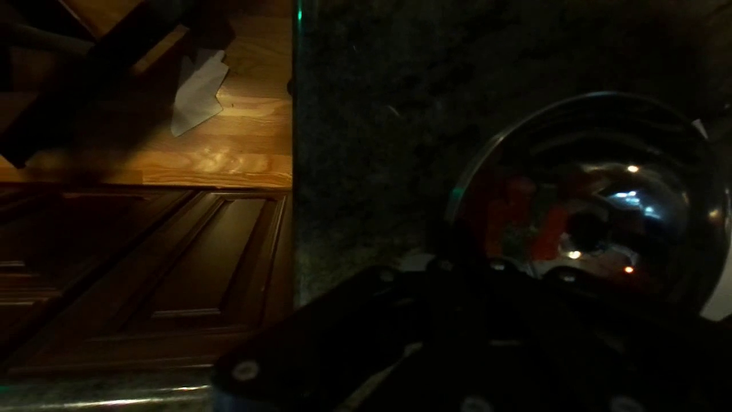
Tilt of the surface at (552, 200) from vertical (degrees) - 80 deg
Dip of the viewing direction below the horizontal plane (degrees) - 73 deg
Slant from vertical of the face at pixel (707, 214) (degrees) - 46 deg
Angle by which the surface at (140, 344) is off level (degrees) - 79 deg
